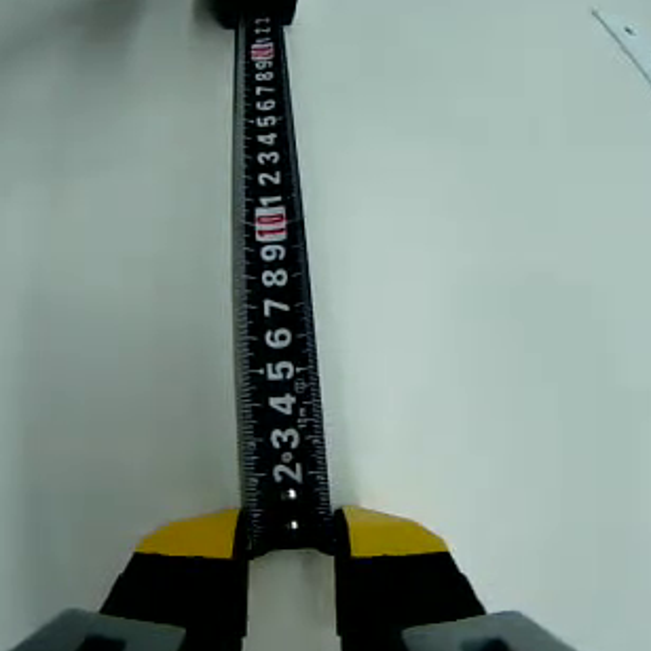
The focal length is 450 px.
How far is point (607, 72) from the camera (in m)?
0.206
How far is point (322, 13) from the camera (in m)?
0.214
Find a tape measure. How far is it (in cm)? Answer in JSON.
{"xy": [284, 476], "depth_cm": 11.3}
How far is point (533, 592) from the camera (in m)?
0.112
